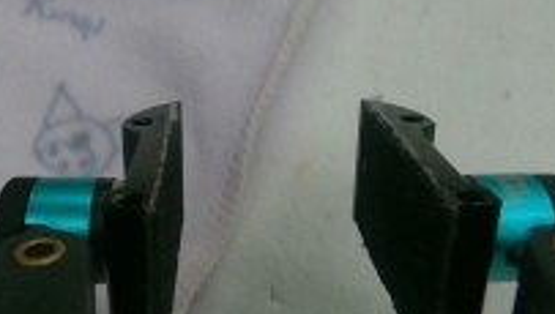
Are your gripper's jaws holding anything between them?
No, nothing.
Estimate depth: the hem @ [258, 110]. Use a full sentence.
From the viewpoint of this photo, the hem @ [258, 110] is 15 cm away.
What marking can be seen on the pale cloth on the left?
It has a blue line drawing of a cartoon-like face with a pointed top, with some blue writing above it.
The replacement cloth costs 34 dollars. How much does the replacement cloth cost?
The replacement cloth costs 34 dollars.
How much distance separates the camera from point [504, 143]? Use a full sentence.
Point [504, 143] lies at roughly 15 cm from the camera.
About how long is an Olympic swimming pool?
50 metres
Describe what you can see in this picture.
Two black gripper jaws with teal metallic parts are open above a pale lavender cloth with blue drawings, which lies on a whitish surface.
